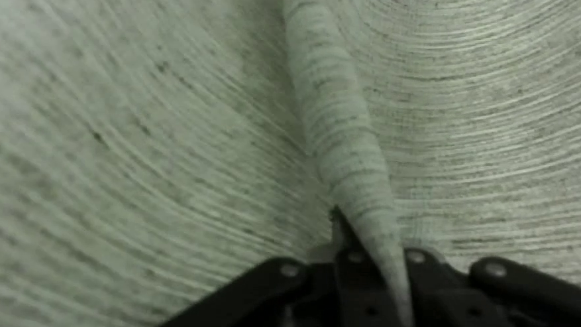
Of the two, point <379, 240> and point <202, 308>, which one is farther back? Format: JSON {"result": "point <379, 240>"}
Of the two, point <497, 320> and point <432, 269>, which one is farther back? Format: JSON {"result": "point <432, 269>"}
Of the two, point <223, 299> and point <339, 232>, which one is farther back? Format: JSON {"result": "point <339, 232>"}
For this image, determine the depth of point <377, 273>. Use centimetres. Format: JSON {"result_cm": 12.1}
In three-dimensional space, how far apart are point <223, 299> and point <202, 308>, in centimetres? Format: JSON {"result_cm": 0.5}
